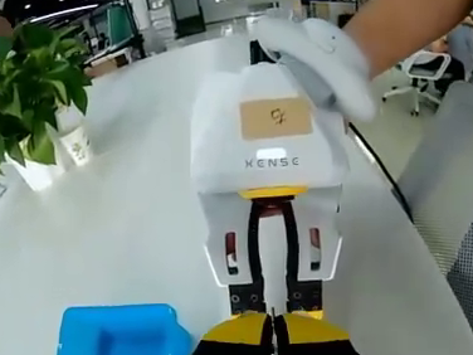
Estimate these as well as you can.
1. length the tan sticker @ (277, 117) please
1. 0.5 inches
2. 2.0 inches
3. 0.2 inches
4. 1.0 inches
4.
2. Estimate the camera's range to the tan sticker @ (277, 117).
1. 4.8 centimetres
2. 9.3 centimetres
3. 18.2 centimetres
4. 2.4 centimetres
2.
